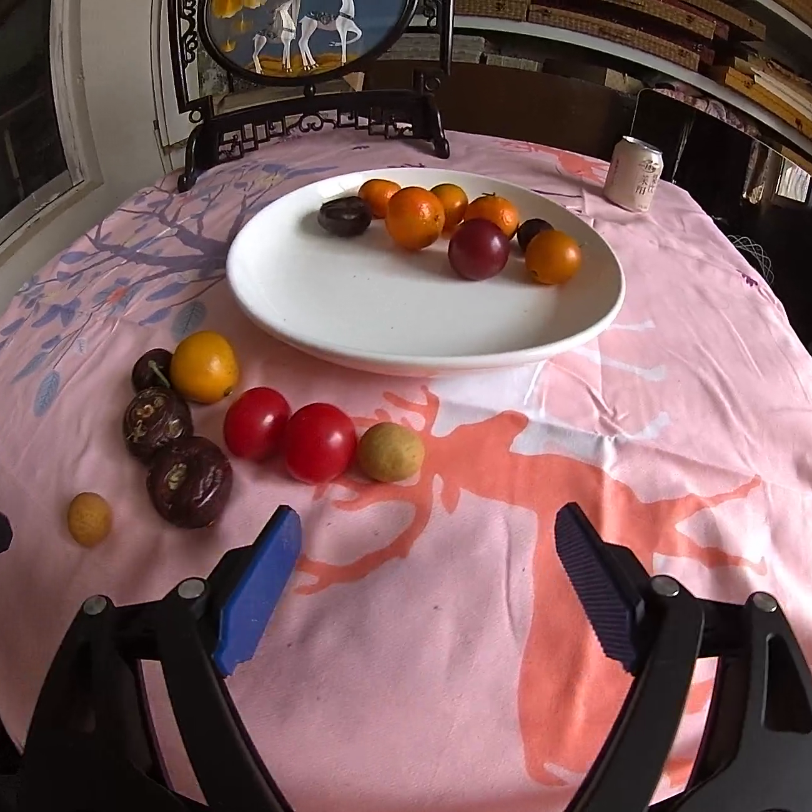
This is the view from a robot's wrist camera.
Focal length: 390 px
the red tomato at (319,441) real width:
3 centimetres.
camera depth of the pale drink can at (635,167):
34 centimetres.
the white plate at (361,303) distance from viewpoint:
22 centimetres.
